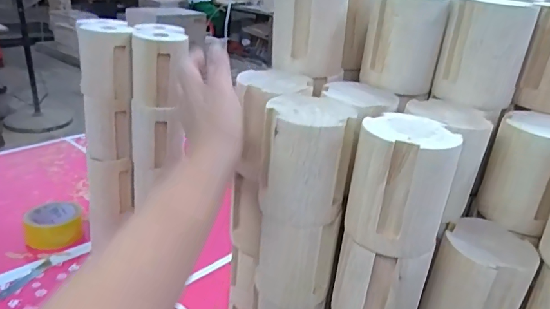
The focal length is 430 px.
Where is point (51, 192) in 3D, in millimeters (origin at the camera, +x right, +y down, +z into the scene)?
(-537, 91, 1036)

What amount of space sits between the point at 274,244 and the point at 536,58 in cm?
32.2

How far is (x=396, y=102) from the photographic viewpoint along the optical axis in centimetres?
42.8

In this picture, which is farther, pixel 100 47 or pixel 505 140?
pixel 100 47

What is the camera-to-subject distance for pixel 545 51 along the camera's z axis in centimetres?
42.7

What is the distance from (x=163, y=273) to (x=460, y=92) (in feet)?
1.08

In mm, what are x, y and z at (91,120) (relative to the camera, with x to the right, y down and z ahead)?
(-282, -52, 662)

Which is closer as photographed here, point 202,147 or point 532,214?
point 202,147

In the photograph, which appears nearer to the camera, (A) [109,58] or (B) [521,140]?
(B) [521,140]

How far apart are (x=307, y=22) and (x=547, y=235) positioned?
0.30 metres

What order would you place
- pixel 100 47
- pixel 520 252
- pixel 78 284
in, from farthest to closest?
pixel 100 47
pixel 520 252
pixel 78 284

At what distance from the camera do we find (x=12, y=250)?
0.77m

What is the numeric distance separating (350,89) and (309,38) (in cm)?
6.9

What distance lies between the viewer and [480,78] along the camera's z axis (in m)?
0.42

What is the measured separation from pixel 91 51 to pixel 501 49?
0.54 meters

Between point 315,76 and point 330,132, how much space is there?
0.14 metres

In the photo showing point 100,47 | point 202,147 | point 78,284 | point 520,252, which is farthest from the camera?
point 100,47

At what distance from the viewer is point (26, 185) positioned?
3.425ft

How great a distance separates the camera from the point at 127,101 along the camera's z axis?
65.7 centimetres

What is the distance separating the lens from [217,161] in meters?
0.33

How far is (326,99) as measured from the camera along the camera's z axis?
1.343 ft

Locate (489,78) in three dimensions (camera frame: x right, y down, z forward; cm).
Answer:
(20.8, -7.3, 41.8)

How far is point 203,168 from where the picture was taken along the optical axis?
328mm
